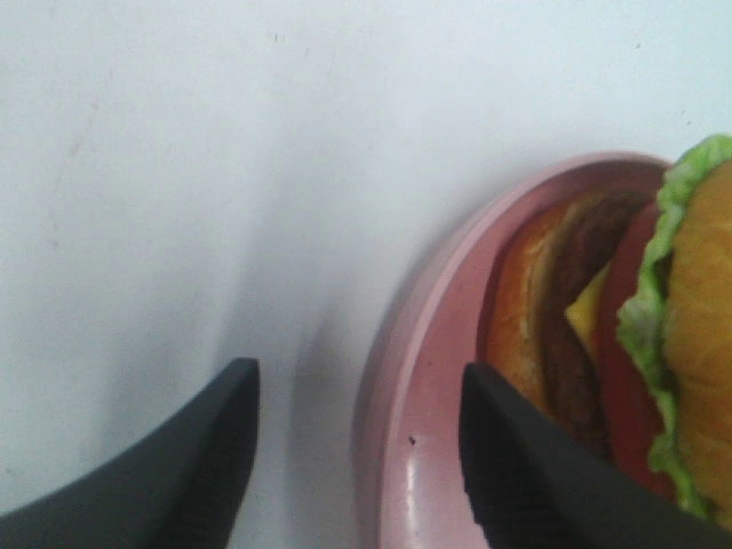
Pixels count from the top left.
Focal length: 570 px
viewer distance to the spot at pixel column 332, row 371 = 14.8 centimeters
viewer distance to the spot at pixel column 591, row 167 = 17.3 centimeters
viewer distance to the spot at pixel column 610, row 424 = 14.0 centimeters
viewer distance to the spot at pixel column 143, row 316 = 12.7 centimeters
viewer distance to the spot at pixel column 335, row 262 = 15.2 centimeters
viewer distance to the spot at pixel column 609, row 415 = 14.0 centimeters
